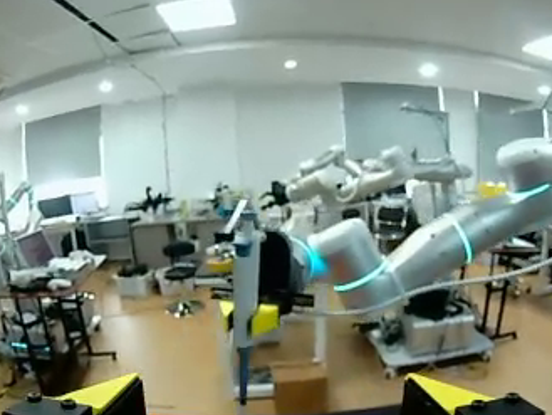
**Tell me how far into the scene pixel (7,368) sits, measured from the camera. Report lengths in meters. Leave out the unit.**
1.893

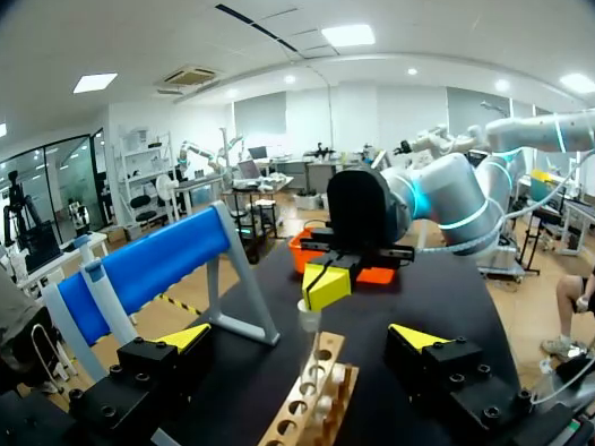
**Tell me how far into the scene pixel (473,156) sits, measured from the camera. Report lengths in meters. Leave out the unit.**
3.974

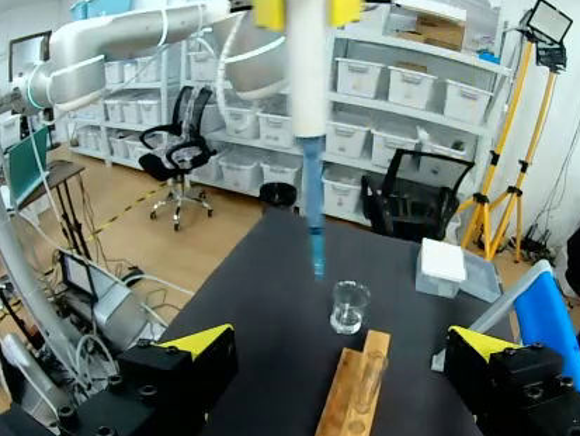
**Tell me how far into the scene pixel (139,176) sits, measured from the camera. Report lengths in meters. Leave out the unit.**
2.868

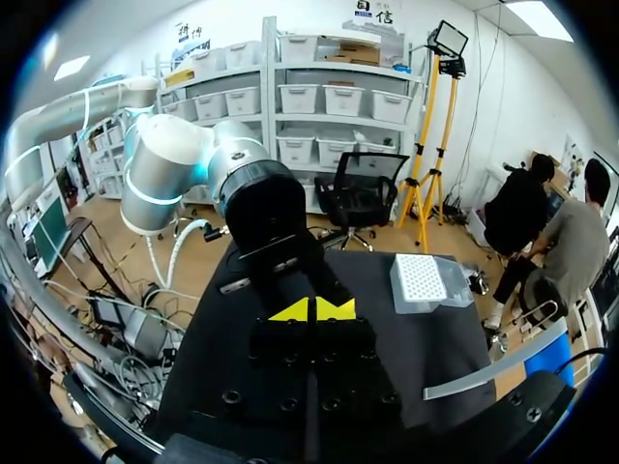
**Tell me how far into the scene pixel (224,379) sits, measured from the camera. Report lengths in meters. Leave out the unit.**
0.270

